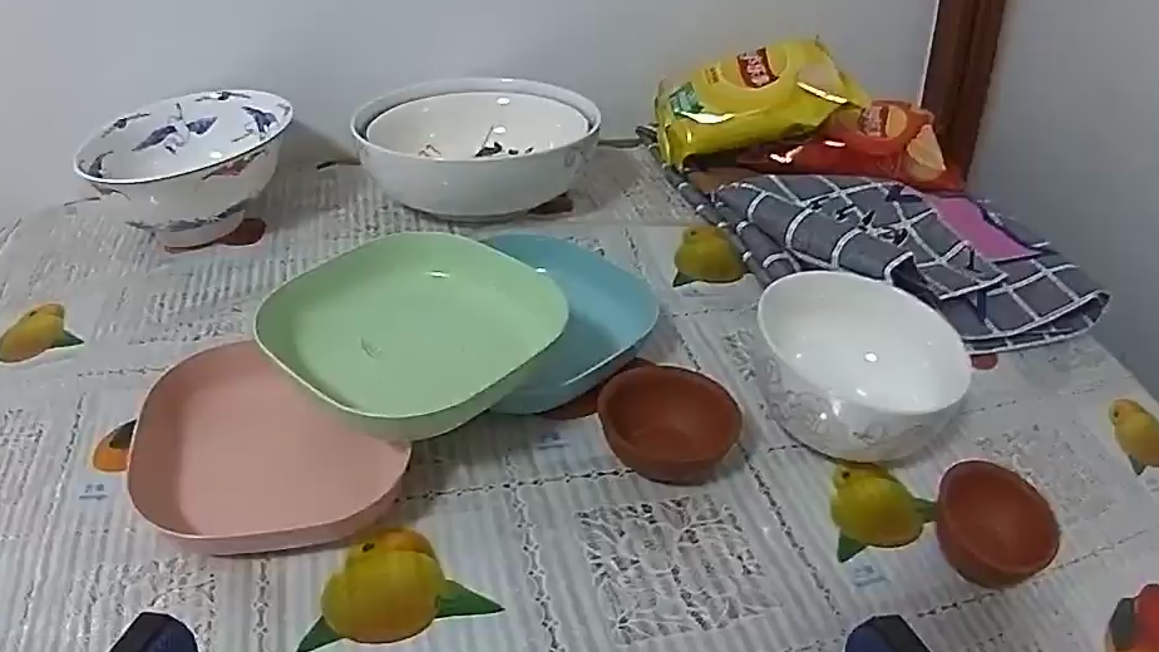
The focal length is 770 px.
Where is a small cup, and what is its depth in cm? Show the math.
Location: (671, 420)
Opposite edges: (598, 401), (734, 446)
Span in the image = √((734 - 598)² + (446 - 401)²) = 143 px
Real span ≈ 7.1 cm
Distance from the camera = focal length · real span / span in the image = 770 · 7.1 / 143 = 38.2 cm
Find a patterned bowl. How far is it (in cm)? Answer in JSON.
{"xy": [205, 138], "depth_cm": 60.7}
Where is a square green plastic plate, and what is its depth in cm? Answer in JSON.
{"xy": [413, 330], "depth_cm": 41.0}
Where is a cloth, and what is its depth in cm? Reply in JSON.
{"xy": [1006, 291], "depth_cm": 48.3}
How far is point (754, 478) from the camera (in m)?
0.383
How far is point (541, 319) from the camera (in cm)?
39.1
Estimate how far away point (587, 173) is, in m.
0.651
